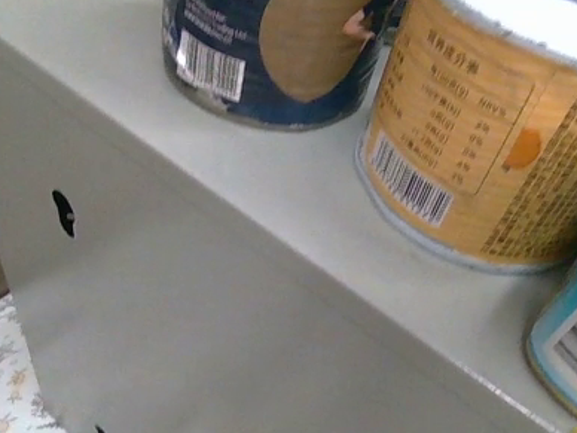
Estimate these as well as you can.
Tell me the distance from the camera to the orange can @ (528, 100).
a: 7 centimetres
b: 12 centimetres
b
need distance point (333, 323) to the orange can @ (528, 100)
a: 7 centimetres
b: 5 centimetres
a
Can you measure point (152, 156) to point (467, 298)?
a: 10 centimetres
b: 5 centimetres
a
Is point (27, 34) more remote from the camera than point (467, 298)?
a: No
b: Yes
b
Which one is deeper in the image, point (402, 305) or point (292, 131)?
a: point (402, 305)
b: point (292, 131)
b
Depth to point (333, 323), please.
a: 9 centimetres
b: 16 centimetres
b
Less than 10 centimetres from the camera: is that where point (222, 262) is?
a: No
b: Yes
a
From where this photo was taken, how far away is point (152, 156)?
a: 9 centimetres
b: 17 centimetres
b
